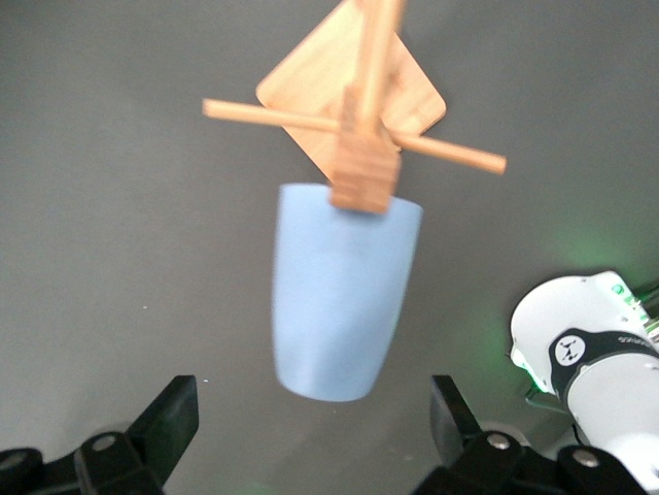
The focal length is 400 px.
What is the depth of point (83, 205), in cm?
53.3
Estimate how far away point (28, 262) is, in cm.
57.6
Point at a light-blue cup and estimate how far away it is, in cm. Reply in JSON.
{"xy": [342, 260], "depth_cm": 18.2}
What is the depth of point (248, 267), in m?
0.563
